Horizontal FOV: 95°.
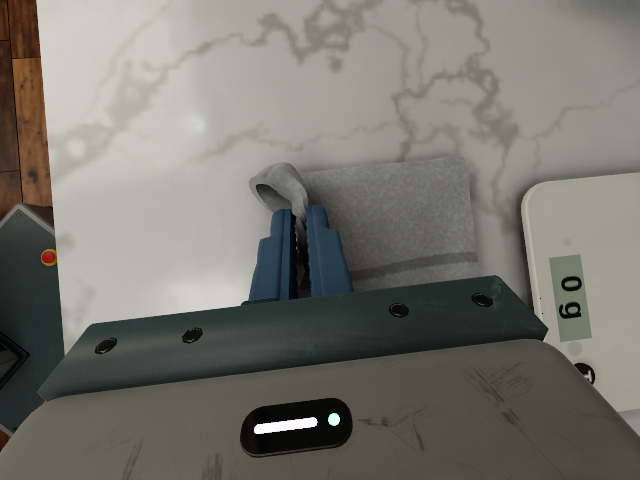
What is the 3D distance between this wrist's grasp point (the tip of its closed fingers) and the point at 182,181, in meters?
0.107

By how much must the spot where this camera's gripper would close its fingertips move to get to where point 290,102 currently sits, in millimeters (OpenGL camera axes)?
(-11, 94, -56)

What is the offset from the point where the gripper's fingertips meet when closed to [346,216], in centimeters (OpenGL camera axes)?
(3.0, 0.7, -4.6)

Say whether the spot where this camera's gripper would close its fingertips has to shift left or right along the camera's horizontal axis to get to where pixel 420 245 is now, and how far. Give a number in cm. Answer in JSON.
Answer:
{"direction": "right", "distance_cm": 8.4}

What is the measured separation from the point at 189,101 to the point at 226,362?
213mm

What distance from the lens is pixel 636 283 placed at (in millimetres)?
211

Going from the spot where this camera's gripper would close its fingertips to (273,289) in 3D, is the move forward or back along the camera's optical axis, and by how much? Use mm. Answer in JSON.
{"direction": "back", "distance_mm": 63}

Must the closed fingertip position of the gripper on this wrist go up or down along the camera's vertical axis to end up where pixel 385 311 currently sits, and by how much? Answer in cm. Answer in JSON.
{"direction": "down", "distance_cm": 2.7}

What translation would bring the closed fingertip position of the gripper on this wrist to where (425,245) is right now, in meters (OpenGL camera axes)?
(0.088, -0.014, -0.049)

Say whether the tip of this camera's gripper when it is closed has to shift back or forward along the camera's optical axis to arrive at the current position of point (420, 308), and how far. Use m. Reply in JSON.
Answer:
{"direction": "back", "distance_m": 0.092}

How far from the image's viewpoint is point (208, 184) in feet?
0.699

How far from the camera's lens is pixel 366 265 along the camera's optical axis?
0.208 m

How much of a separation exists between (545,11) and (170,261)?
1.158 ft

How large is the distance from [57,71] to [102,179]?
85 mm

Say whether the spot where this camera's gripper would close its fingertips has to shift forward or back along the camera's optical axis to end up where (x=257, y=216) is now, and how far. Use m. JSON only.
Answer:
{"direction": "forward", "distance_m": 0.051}

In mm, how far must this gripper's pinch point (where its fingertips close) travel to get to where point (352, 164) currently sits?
82

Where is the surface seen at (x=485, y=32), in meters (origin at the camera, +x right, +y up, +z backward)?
(0.131, 0.165, -0.231)

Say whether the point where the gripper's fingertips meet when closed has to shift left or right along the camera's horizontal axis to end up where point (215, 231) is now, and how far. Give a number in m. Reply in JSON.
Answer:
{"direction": "left", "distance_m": 0.065}

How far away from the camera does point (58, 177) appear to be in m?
0.207

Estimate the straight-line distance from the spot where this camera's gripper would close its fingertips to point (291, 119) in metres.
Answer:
0.099
